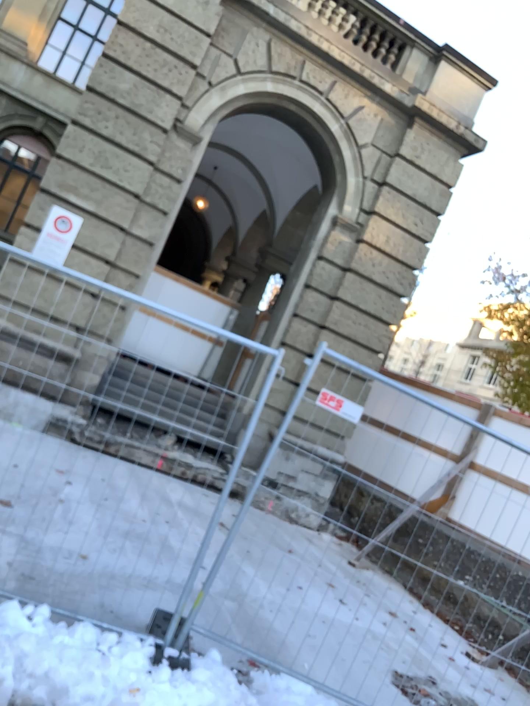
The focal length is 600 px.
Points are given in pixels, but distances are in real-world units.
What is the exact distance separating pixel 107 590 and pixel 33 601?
523 mm

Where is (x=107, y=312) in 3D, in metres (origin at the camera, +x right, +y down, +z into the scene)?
(-0.88, -0.19, 3.34)

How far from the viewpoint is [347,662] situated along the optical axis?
399 cm

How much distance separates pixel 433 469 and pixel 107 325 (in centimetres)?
207

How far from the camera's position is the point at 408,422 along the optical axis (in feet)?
11.7

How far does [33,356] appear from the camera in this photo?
3.31m

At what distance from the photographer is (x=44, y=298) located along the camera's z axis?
3303mm

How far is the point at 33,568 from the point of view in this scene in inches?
158

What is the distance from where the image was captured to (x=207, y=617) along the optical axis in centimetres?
420

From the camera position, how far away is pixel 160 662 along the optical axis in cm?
328

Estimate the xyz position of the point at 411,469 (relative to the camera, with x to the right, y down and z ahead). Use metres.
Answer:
(0.88, 0.74, 3.55)

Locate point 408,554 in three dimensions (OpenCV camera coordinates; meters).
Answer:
(0.85, 1.24, 3.53)

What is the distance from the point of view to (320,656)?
4.17 meters

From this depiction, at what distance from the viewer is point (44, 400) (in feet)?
11.0
